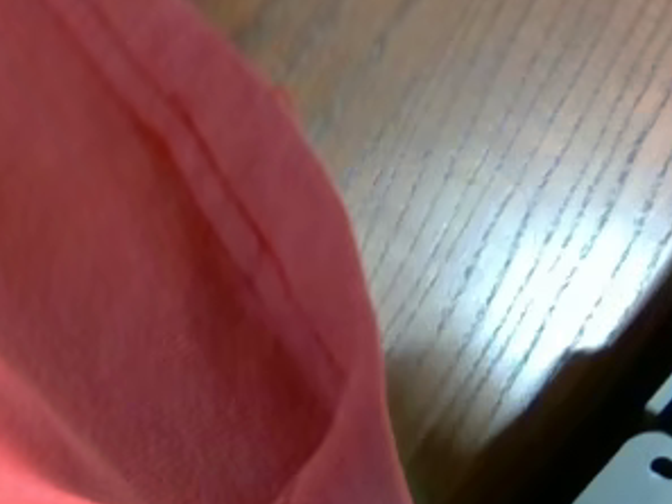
measured distance the spot at pixel (204, 288) to the spot at pixel (446, 263) (meters): 0.087
measured distance the spot at pixel (535, 21) to the spot at pixel (367, 59) (meters): 0.048
measured distance the spot at pixel (462, 498) to the spot at pixel (283, 57) (meters): 0.167
the spot at pixel (204, 288) vs the spot at pixel (283, 57) nearer: spot at pixel (204, 288)
the spot at pixel (462, 498) distance to camera (meters): 0.268
nearest to cam (the spot at pixel (535, 21)|the spot at pixel (30, 159)): spot at pixel (30, 159)
